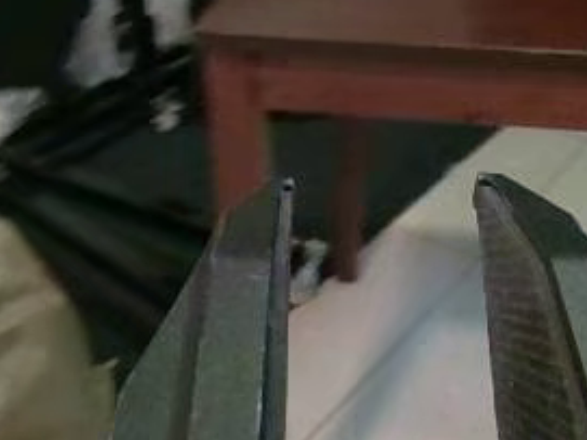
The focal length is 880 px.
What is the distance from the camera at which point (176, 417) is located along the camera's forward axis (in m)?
0.074

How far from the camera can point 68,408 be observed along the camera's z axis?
3.123ft

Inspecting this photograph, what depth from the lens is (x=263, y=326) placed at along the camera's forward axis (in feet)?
0.267

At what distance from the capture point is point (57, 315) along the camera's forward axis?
3.027ft

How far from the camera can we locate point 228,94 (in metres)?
0.745
